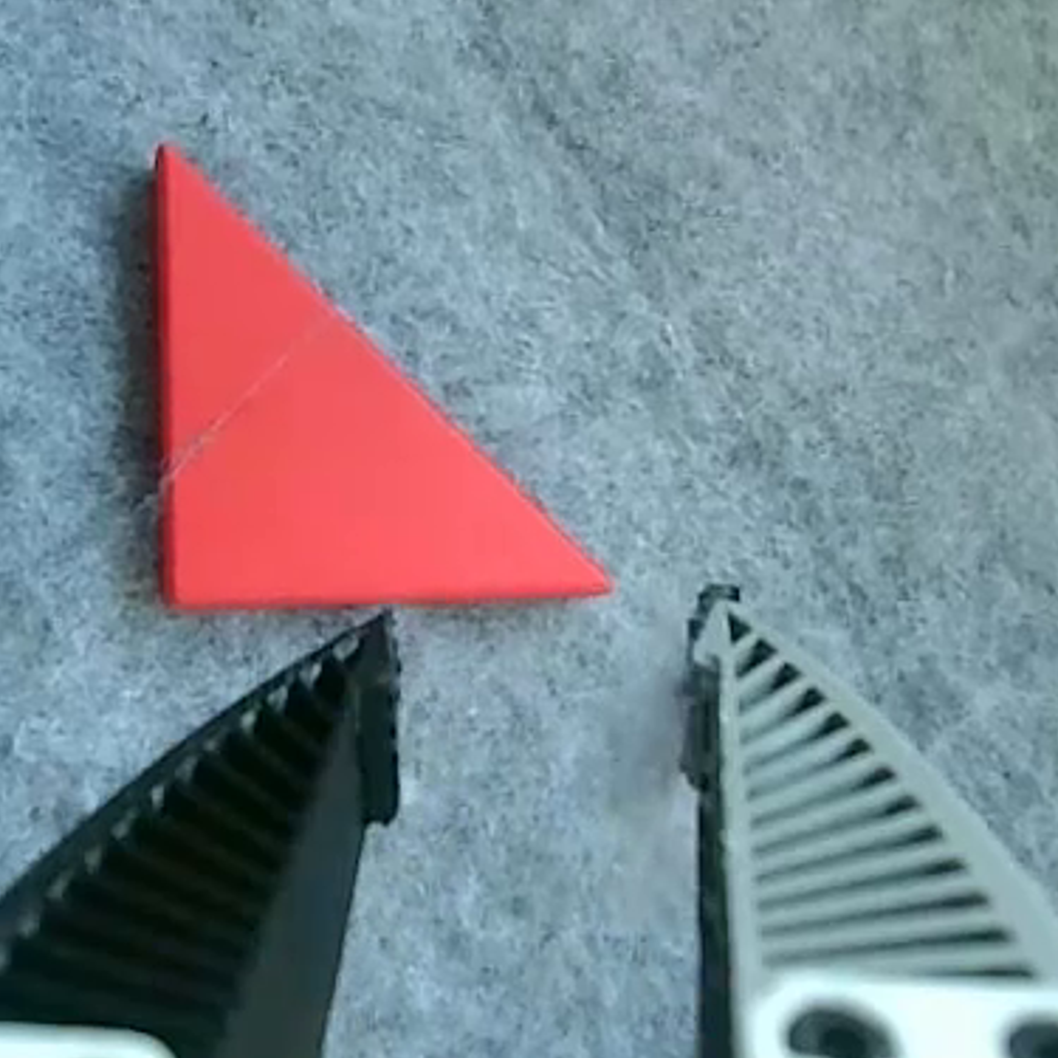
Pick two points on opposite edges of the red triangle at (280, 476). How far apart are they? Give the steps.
Real size ≈ 4.9 cm
Opposite edges: (164, 595), (393, 361)
Size in the image = √((393 - 164)² + (595 - 361)²) = 327 px
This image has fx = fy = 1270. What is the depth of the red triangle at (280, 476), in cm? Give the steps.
Depth = focal length × real size / size in the image = 1270 × 4.9 / 327 = 19.0 cm
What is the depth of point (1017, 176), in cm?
26.4
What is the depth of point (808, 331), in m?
0.235
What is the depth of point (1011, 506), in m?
0.243
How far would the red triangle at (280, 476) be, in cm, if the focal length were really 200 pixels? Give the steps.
Depth = focal length × real size / size in the image = 200 × 4.9 / 327 = 3.0 cm
